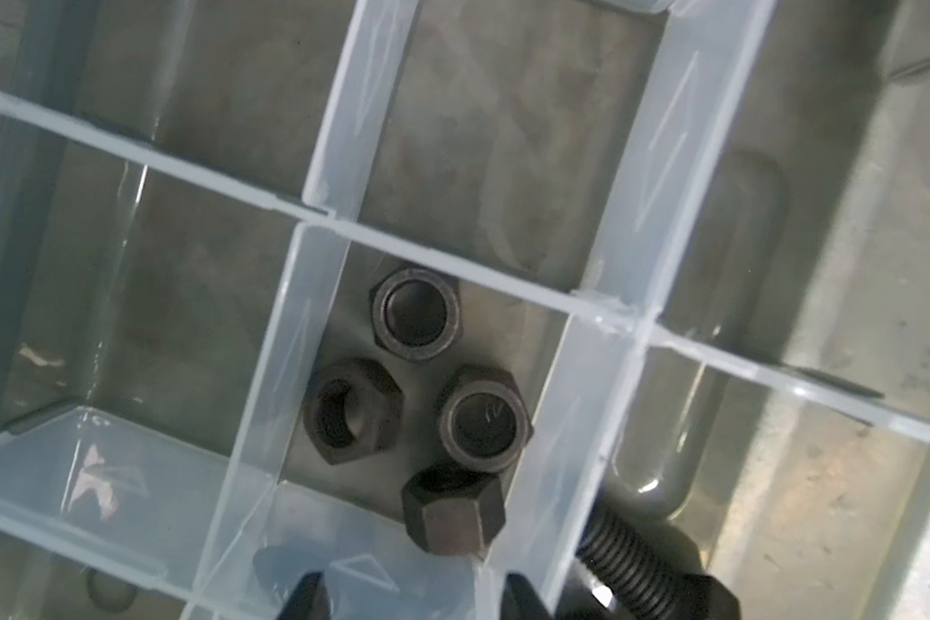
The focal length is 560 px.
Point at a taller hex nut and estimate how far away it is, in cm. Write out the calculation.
Position in the image: (354, 395)
Edge pixels: (304, 424), (402, 393)
Apparent span = √((402 - 304)² + (424 - 393)²) = 103 px
True span ≈ 2.7 cm
Distance from the camera = focal length × true span / apparent span = 560 × 2.7 / 103 = 14.7 cm
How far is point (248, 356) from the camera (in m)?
0.16
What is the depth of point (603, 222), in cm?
14.8
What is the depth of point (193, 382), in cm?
16.0
